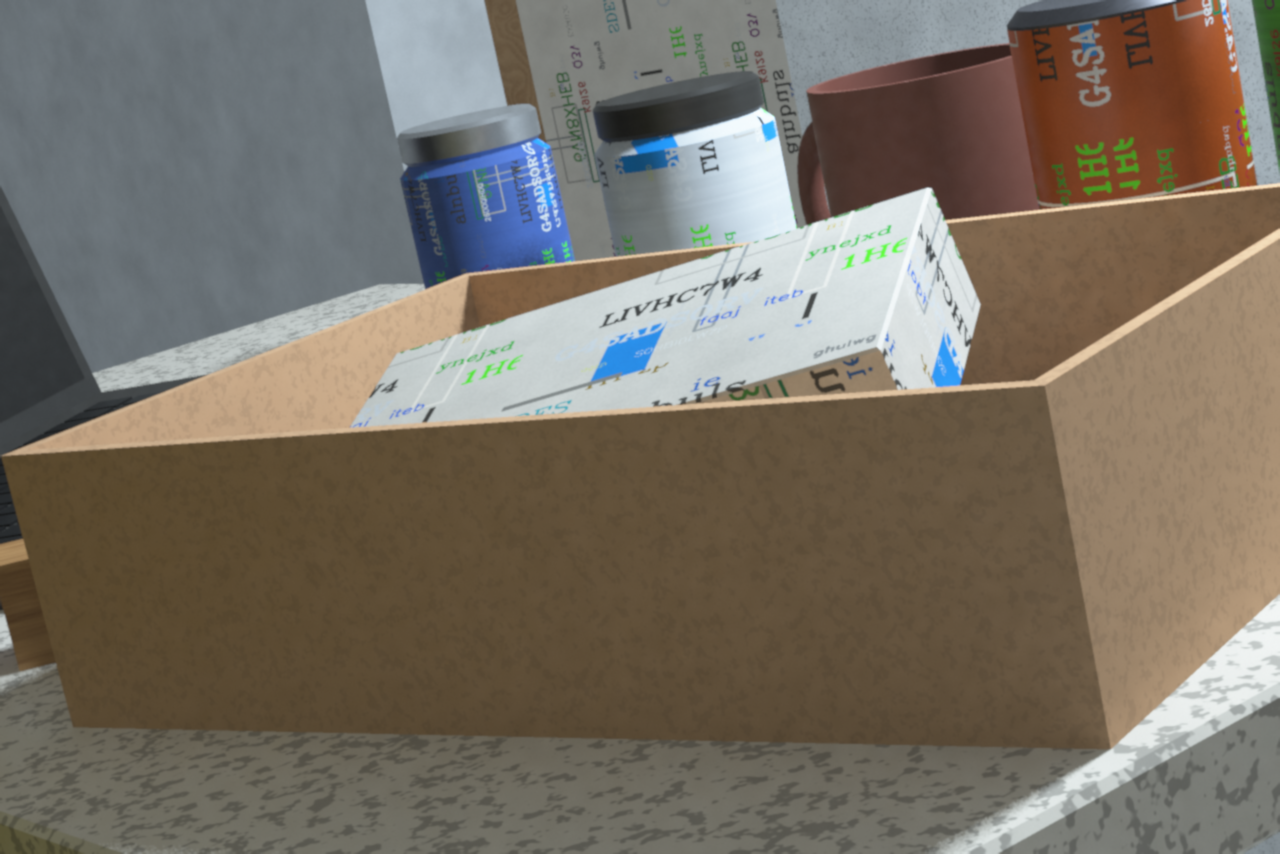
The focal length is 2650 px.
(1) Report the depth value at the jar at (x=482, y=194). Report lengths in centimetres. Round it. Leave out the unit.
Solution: 115
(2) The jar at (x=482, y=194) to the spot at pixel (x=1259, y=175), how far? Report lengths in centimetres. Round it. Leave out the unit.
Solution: 45
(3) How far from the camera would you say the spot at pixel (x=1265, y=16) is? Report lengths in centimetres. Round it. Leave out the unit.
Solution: 82
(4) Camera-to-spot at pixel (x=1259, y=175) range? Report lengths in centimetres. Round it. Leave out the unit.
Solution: 138
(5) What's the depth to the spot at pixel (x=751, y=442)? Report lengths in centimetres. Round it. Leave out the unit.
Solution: 55
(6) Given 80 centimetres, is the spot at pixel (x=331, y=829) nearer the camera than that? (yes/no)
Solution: yes
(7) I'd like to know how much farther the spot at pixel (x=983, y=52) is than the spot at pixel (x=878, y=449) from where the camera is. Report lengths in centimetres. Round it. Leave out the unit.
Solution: 42
